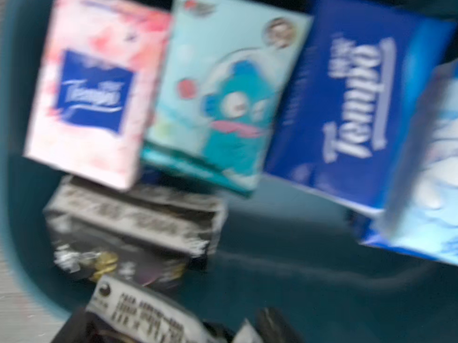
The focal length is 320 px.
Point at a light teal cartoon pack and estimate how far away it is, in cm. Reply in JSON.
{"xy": [235, 43], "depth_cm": 12.3}
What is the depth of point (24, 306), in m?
0.230
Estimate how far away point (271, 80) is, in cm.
12.2
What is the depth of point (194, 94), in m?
0.129
